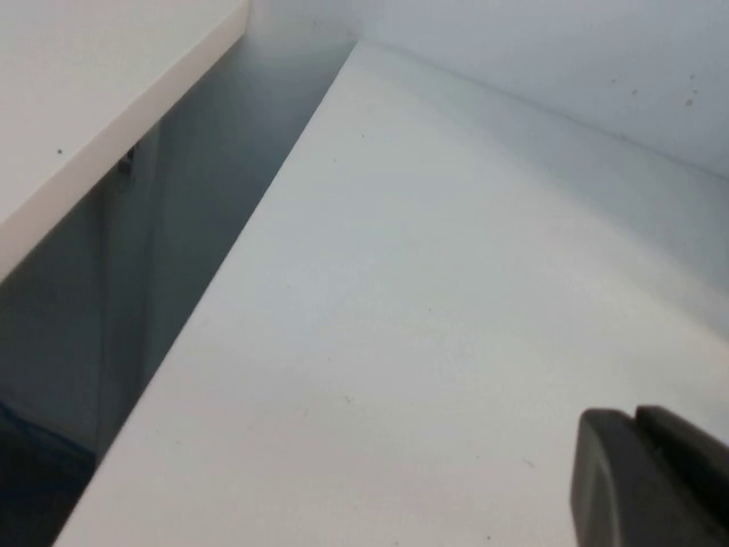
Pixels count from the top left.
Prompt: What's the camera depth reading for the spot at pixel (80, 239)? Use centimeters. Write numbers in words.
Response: Sixty centimetres.

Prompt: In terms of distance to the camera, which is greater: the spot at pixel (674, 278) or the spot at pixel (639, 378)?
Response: The spot at pixel (674, 278).

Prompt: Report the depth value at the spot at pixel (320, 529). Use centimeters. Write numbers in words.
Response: Twenty-five centimetres.

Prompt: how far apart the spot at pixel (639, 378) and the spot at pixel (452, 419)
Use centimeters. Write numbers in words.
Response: Twelve centimetres.

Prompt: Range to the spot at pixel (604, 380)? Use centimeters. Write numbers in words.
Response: Thirty-five centimetres.

